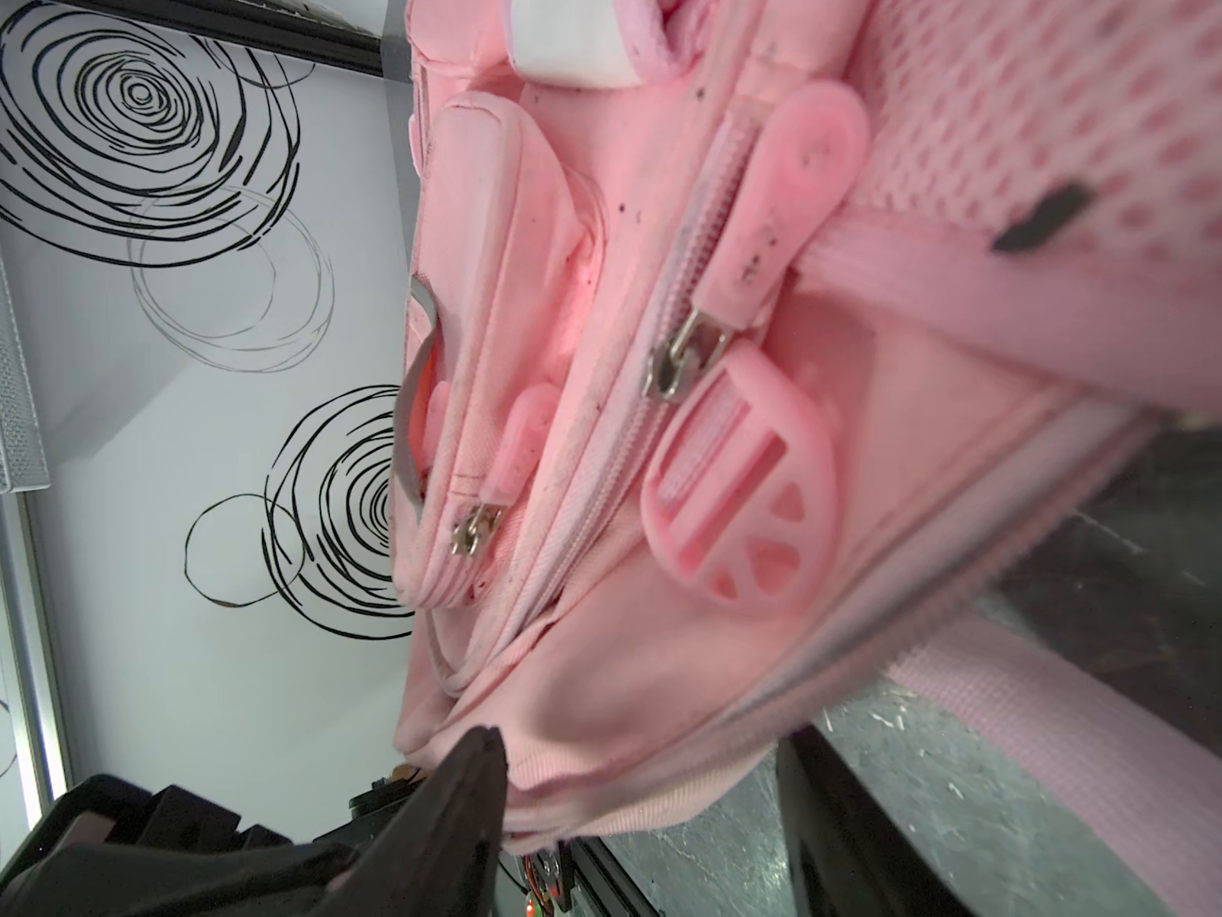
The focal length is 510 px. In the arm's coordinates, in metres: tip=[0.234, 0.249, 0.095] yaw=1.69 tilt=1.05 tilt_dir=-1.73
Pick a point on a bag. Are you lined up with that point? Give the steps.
Bag: pixel (835, 265)
Going straight down, the gripper lands at: (903, 617)
Error right in the image ≈ 0.026 m (as if seen from straight overhead; perspective puts the point's pixel left of the landing spot)
Error up in the image ≈ 0.077 m
Image right, in the arm's axes = (cos(yaw), sin(yaw)) = (cos(1.69), sin(1.69)) = (-0.119, 0.993)
Image up, in the arm's axes = (-sin(yaw), cos(yaw)) = (-0.993, -0.119)
Move = error right · image right + error up · image up = 0.026 · (-0.119, 0.993) + 0.077 · (-0.993, -0.119) = (-0.080, 0.017) m
Goal = tip + move = (0.234, 0.249) + (-0.080, 0.017) = (0.154, 0.266) m
Distance to move = √((-0.080)² + 0.017²) = 0.082 m
Lined up (within 0.02 m)? 0.082 ≥ 0.02, so no
